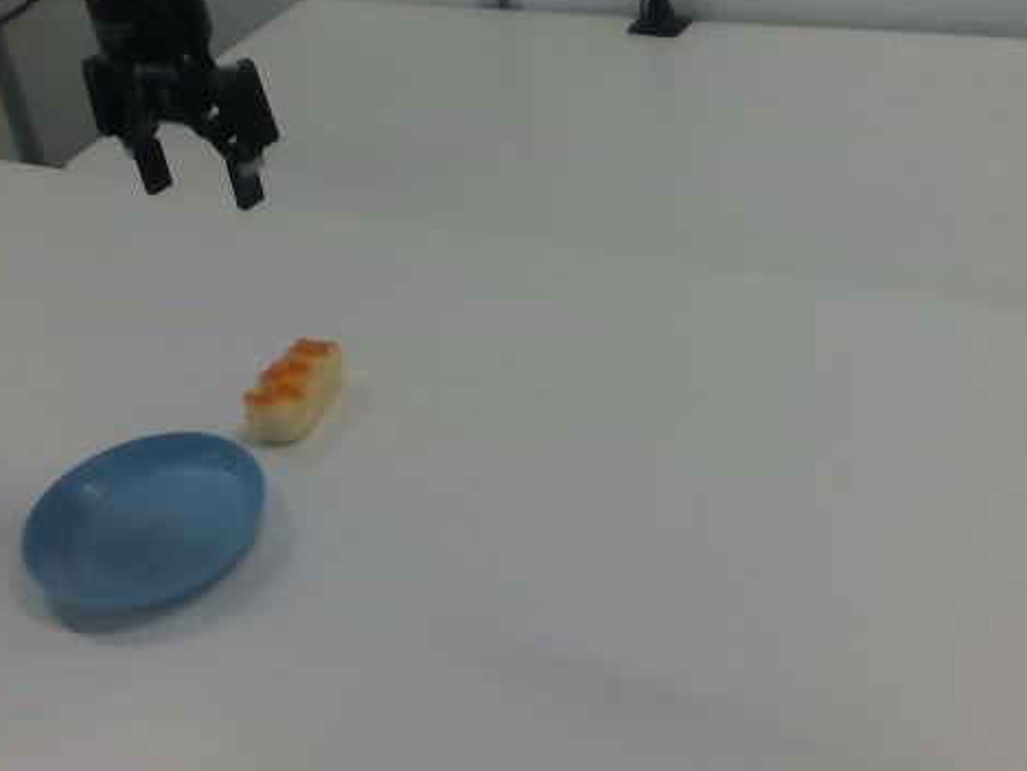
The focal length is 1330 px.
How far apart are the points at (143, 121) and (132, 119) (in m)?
0.010
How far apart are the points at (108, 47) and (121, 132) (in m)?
0.100
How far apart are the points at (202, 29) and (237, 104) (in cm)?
5.8
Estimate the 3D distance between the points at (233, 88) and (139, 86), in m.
0.079
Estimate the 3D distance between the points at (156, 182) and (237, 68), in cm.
14.4
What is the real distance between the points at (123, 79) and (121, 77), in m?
0.002
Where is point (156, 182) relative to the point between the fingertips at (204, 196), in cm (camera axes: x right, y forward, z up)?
-3.9, 1.8, 1.1
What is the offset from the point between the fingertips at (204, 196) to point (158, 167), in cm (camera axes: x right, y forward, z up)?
-3.7, 1.7, 2.2
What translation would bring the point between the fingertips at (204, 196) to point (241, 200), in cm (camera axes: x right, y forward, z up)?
3.3, -3.8, -0.6
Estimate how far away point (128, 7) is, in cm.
84.4
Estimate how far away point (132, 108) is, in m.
0.918
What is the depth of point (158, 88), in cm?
88.8
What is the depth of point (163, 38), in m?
0.857
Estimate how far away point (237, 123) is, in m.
0.873
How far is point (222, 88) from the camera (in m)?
0.864
